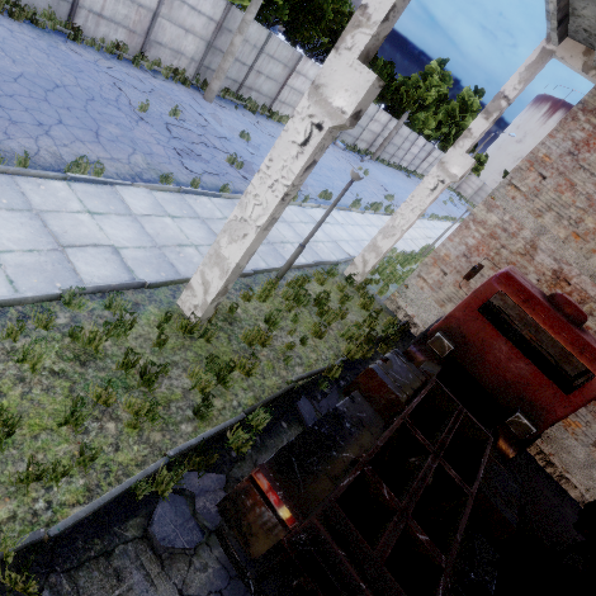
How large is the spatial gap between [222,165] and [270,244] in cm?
418

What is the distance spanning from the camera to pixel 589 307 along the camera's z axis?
1063 cm

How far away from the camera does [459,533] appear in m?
4.91

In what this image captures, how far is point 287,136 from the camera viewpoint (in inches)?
228

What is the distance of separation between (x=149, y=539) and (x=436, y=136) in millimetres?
58647

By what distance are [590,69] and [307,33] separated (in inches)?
859

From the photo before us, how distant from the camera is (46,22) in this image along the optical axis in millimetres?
13567

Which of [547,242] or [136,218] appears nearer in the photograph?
[136,218]

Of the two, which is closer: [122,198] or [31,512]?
[31,512]

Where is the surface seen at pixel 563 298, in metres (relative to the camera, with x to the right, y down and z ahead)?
(5.13, 0.00, 8.00)

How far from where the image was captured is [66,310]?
5.91 meters

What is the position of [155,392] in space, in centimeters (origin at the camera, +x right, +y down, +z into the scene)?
(-207, 136, 580)

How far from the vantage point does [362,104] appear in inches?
207

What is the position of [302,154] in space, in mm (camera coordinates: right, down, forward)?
(51, -2022, 5691)

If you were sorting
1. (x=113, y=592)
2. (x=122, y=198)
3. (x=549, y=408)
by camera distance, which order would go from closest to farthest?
(x=113, y=592), (x=549, y=408), (x=122, y=198)

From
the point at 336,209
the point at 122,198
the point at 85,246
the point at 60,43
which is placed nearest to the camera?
the point at 85,246

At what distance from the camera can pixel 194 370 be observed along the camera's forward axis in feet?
20.6

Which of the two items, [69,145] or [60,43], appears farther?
[60,43]

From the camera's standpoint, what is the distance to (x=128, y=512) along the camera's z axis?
4.48m

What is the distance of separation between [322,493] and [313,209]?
13192 millimetres

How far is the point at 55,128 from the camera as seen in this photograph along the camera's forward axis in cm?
929

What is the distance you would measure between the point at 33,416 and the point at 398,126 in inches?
1444

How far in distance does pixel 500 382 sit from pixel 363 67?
21.4 ft
